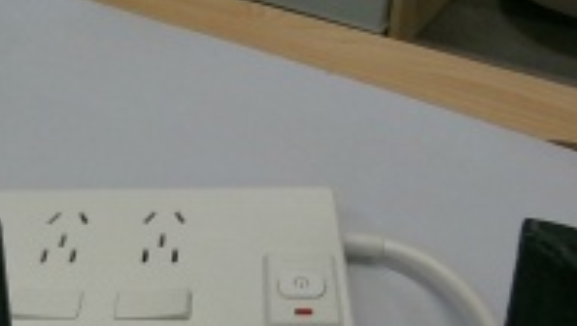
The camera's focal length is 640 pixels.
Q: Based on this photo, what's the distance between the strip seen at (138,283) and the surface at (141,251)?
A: 0.017 metres
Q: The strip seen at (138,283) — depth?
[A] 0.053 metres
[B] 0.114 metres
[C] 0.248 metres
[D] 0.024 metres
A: C
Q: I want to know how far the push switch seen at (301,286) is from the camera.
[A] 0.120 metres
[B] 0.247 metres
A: B
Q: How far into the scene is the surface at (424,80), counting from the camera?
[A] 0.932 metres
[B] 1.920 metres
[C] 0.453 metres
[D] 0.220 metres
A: C
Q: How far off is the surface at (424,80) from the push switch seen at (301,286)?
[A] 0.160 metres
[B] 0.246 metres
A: B
